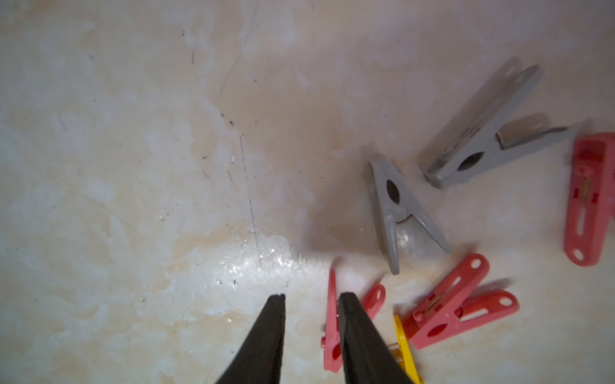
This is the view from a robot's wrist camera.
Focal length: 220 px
Input: how far left right up down to get on the grey clothespin located at (398,205)
Reply in plain English.
Output: You'd go 3.7cm to the right and 3.6cm up.
Input: How far off is the red-pink clothespin located at (372,301) from the hand's fingertips? Reply in plain English.
Output: About 3.9cm straight-line.
Input: Report the distance the grey clothespin located at (398,205) lies ahead of the fingertips along the gripper's heading. Reply in plain English.
Output: 2.6cm ahead.
